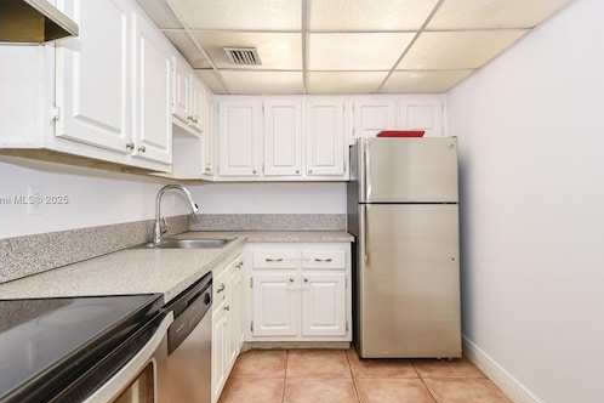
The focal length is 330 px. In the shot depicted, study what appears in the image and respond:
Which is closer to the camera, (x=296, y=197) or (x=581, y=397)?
(x=581, y=397)

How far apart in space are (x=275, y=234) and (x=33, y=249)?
5.67 feet

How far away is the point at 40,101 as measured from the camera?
3.38ft

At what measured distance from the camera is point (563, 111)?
1659 mm

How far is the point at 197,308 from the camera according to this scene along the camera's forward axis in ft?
4.67

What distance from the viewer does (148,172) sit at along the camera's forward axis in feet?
6.51

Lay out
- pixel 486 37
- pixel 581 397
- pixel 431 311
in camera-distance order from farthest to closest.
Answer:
pixel 431 311, pixel 486 37, pixel 581 397

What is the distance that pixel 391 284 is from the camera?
2.48 m

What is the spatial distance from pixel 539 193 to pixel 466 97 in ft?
3.73

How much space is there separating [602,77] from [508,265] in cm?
115

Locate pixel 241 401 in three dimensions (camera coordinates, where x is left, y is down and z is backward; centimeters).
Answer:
(37, 122, -203)

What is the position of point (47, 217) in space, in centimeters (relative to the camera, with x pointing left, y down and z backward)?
(111, 7, -144)

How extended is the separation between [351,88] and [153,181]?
1780 mm

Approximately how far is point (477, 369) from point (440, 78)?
7.31ft

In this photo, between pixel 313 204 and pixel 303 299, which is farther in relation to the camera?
pixel 313 204

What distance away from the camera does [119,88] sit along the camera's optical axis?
1.43 meters

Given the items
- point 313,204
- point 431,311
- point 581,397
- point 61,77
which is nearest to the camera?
point 61,77

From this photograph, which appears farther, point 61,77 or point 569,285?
point 569,285

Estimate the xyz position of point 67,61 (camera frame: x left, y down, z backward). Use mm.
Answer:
(781, -466, -1096)

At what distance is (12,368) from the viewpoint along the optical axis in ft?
2.01

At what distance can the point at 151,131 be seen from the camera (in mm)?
1704

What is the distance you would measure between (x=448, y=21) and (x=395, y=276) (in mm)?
1684

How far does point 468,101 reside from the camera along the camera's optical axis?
2615 millimetres
